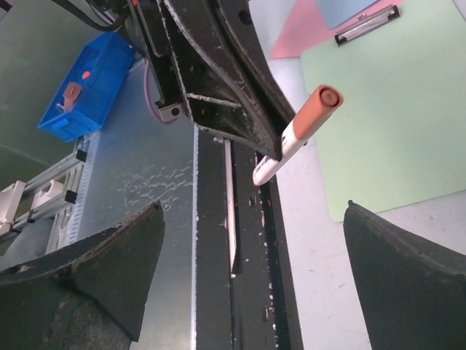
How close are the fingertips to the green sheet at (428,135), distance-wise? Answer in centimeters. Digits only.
29.8

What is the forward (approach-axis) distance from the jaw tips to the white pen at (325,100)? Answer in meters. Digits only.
0.021

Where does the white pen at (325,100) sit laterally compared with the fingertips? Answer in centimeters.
right 2.9

